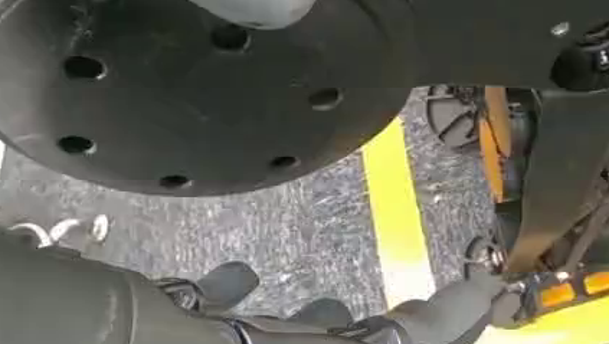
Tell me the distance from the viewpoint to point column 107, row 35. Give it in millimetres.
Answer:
111 mm
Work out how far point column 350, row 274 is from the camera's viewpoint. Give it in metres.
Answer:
0.608 m
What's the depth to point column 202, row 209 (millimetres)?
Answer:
757 mm
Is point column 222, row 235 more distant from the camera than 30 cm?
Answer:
Yes
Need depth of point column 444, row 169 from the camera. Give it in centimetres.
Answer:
57.9 cm
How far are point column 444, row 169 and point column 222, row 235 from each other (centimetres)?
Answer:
27.8 cm
